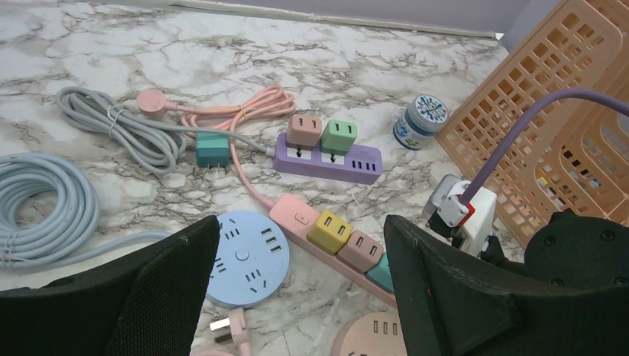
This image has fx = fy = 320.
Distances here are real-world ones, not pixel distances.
Operator: Report the point-to-point distance between the point at (500, 44) and the point at (318, 63). Reply in plain English.
Robot: The real-world distance between the point at (500, 44) and the point at (318, 63) is approximately 55.4 cm.
Operator: Looking at this photo, would you say the point at (318, 63) is nearer to the camera than the point at (536, 122)? True or false?
Robot: False.
Operator: Identify the one closer to the camera: the point at (572, 315) or the point at (234, 147). Reply in plain English.
Robot: Between the point at (572, 315) and the point at (234, 147), the one that comes first in depth is the point at (572, 315).
Operator: how far between the point at (572, 315) and the point at (234, 147)
Reply in plain English.
Robot: Measured point to point, the point at (572, 315) and the point at (234, 147) are 43.4 cm apart.
Operator: How far away from the viewer does the point at (147, 308) sit? Reply in plain English.
Robot: The range from the camera to the point at (147, 308) is 8.4 cm.
Operator: how far away is the point at (447, 227) from the camera in this shot
Reply in plain English.
Robot: The estimated depth of the point at (447, 227) from the camera is 25.6 cm.
